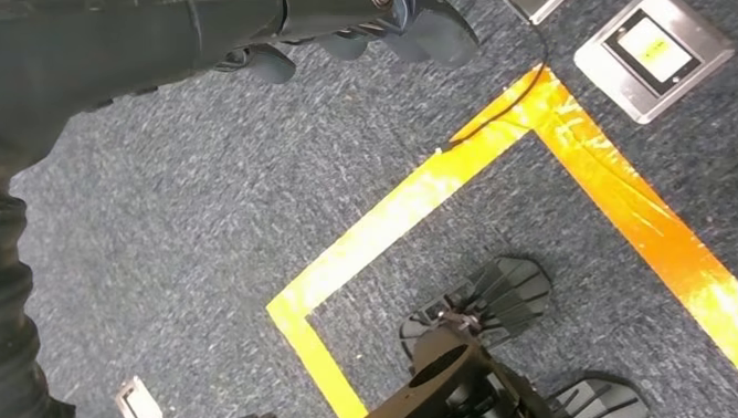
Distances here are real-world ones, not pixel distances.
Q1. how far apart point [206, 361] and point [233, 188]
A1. approximately 13.6 in

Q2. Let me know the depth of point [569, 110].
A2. approximately 23.7 in

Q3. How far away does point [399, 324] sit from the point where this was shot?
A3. approximately 28.8 in

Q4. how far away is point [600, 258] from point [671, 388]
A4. approximately 6.8 in

